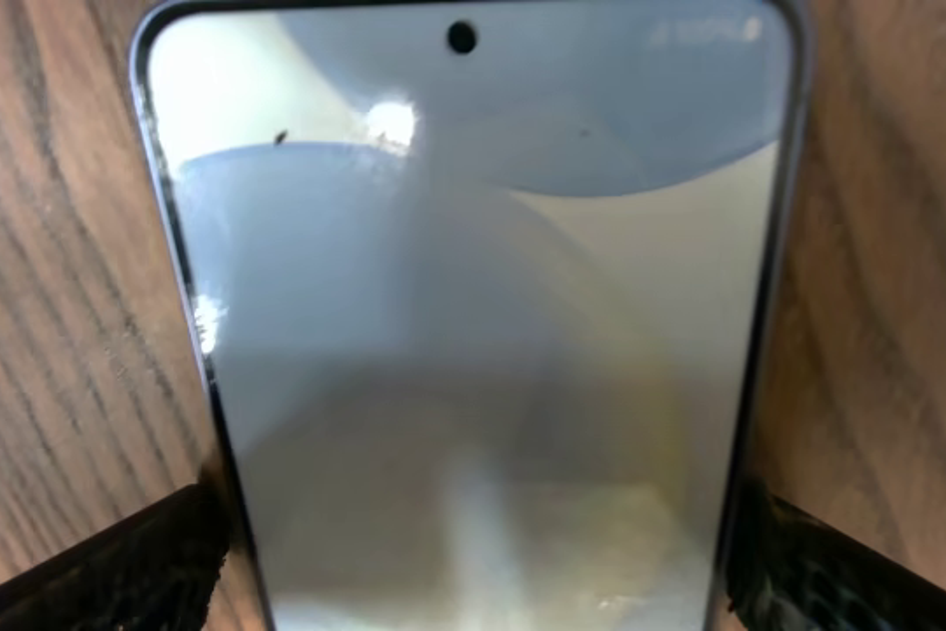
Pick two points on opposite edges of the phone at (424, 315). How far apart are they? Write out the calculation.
True span ≈ 8.2 cm
Edge pixels: (188, 315), (766, 315)
Apparent span = 766 - 188 = 578 px
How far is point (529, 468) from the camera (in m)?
0.085
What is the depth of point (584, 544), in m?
0.091
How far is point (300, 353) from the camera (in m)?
0.079
